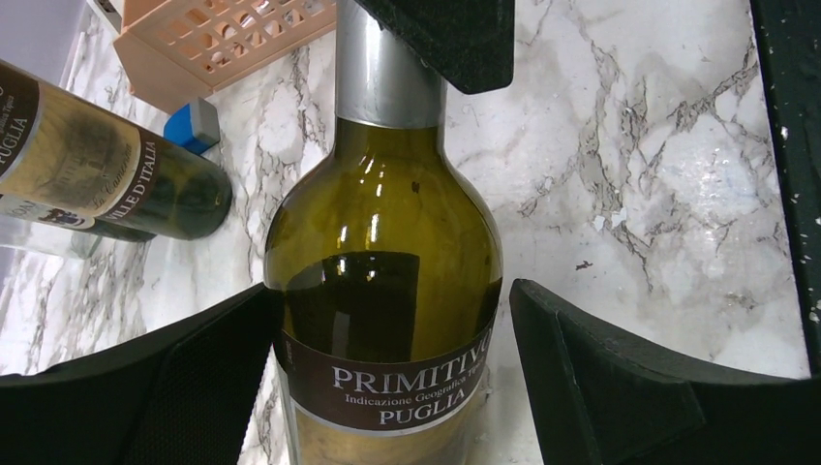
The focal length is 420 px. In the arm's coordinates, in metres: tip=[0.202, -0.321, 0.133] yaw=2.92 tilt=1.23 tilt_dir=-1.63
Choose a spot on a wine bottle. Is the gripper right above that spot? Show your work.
Wine bottle: pixel (89, 165)
Where the gripper would land: (393, 290)
Gap right in the picture ≈ -0.212 m
Gap up in the picture ≈ 0.097 m
Picture right, in the arm's axes = (cos(yaw), sin(yaw)) = (cos(2.92), sin(2.92)) = (-0.976, 0.220)
Picture up, in the arm's axes = (-sin(yaw), cos(yaw)) = (-0.220, -0.976)
Move = gap right · picture right + gap up · picture up = -0.212 · (-0.976, 0.220) + 0.097 · (-0.220, -0.976) = (0.186, -0.141) m
Target = tip + move = (0.202, -0.321) + (0.186, -0.141) = (0.388, -0.462) m
Distance to move = √(0.186² + (-0.141)²) = 0.233 m
Lined up (within 0.02 m)? 0.233 ≥ 0.02, so no
